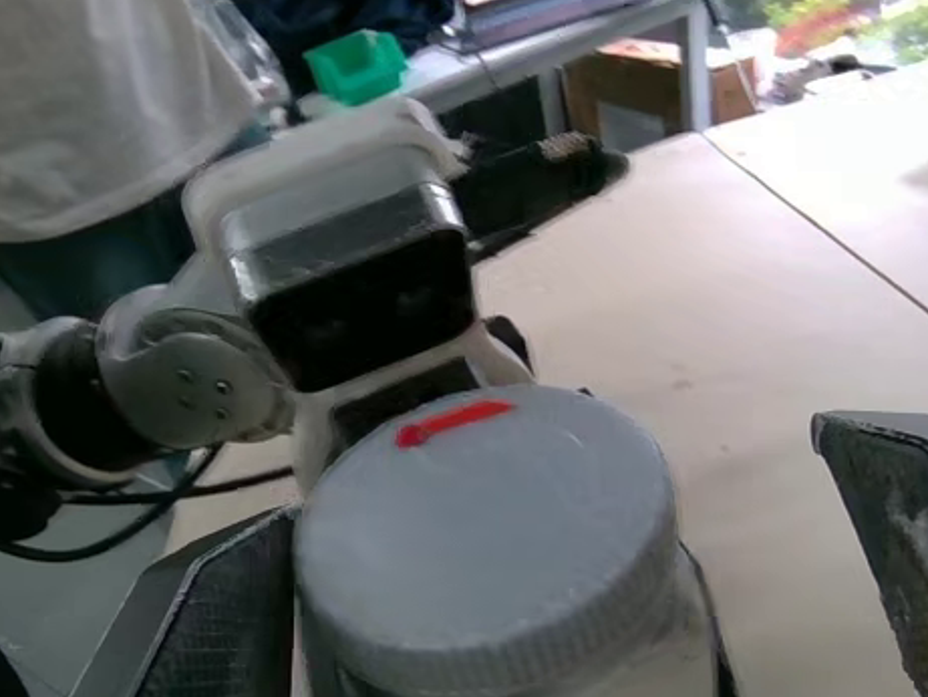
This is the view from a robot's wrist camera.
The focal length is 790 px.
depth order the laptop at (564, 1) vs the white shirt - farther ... The laptop.
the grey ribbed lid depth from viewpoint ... 3.4 inches.
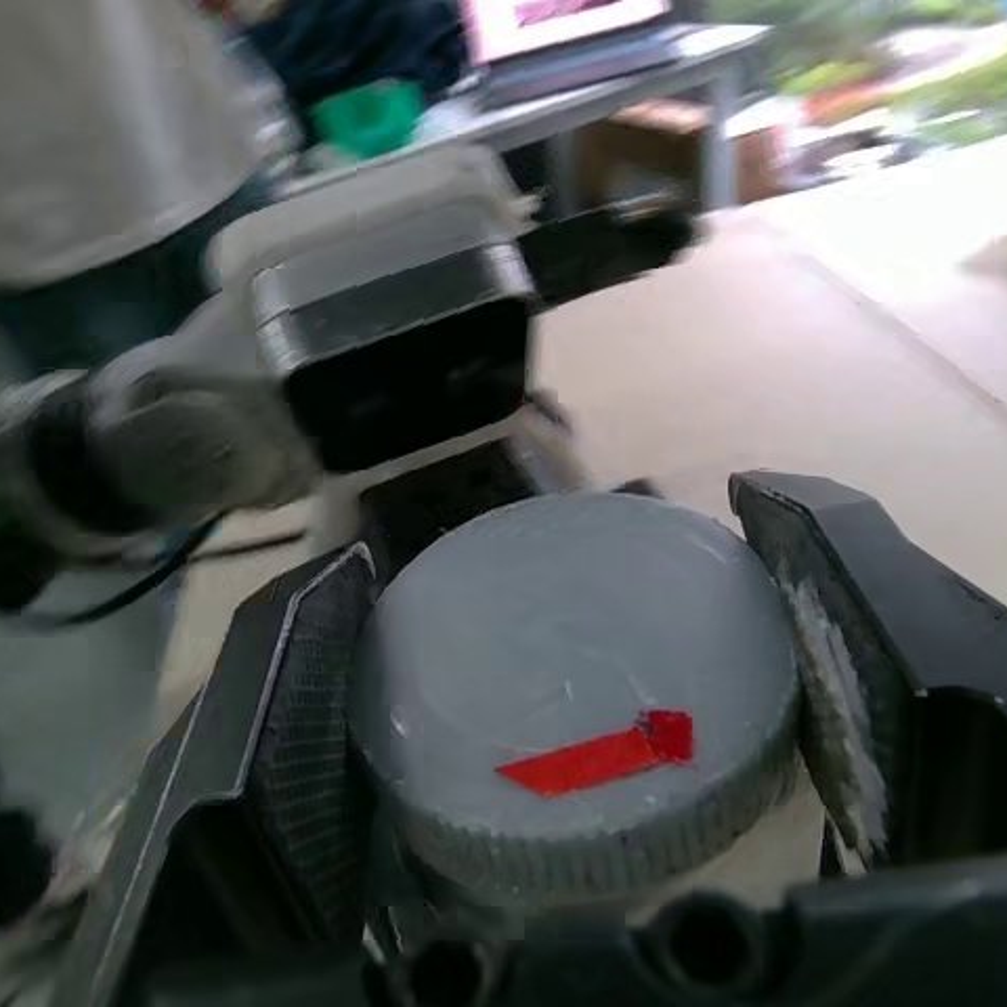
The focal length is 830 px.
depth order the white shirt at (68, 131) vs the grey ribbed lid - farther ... The white shirt.
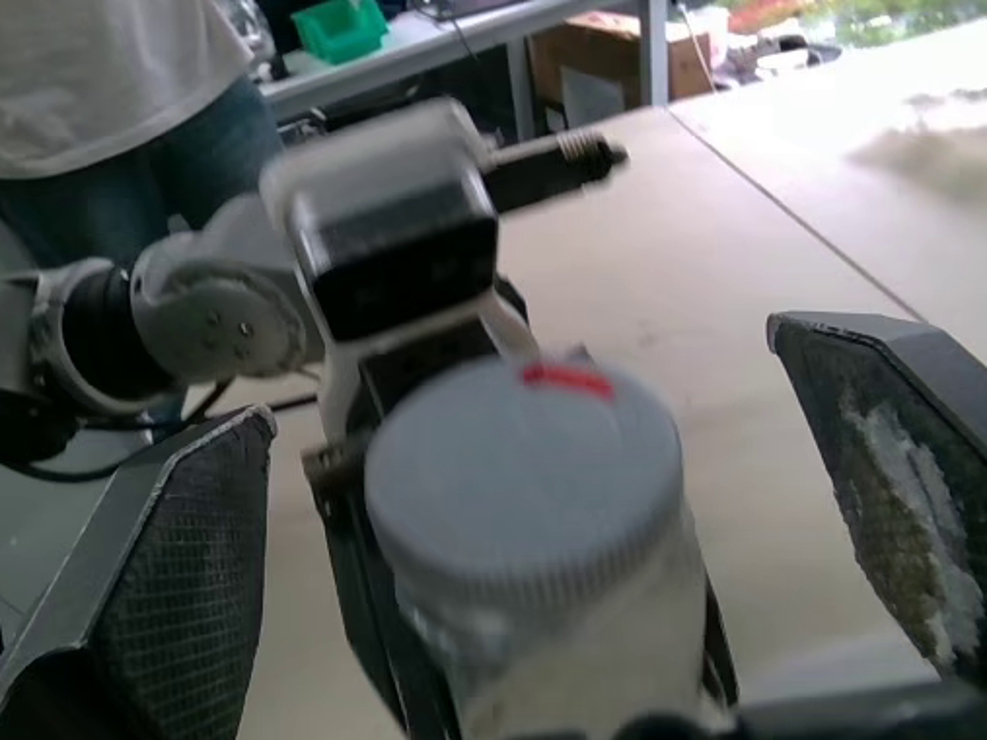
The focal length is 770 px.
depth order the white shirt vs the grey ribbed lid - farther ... The white shirt.
